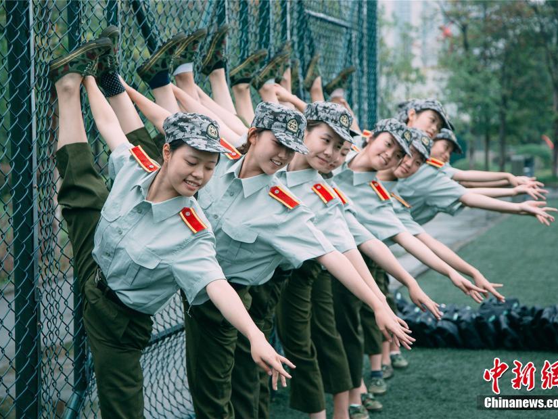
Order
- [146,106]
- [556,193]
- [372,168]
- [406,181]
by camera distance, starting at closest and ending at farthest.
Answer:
[146,106] < [372,168] < [406,181] < [556,193]

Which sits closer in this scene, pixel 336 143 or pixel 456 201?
pixel 336 143

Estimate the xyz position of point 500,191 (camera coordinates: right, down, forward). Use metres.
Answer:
(1.52, -0.13, 5.02)

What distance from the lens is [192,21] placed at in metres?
4.82

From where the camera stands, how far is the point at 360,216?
437cm

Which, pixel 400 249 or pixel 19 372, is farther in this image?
pixel 400 249

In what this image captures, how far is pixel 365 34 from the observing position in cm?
730

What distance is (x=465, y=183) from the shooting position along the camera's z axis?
19.0 ft

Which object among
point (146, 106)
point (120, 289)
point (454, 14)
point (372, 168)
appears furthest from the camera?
point (454, 14)

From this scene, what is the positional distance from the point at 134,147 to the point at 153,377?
8.49 ft

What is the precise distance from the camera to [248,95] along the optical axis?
14.4ft

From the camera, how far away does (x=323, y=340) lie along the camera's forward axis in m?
4.26

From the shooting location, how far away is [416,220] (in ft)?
17.6

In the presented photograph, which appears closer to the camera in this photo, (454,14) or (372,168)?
(372,168)

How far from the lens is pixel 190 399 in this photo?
15.8ft

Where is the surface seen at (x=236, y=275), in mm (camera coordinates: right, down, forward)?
(-192, 299, 3309)

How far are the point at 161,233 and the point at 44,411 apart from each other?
2.29 metres

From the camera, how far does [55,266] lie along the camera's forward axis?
11.4ft

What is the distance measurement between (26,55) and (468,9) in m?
27.0

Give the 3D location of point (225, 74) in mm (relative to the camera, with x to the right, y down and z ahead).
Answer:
(-323, -814, 4433)

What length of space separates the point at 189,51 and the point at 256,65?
697 mm

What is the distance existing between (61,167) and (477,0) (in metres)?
27.0

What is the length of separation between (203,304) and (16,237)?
2.81ft
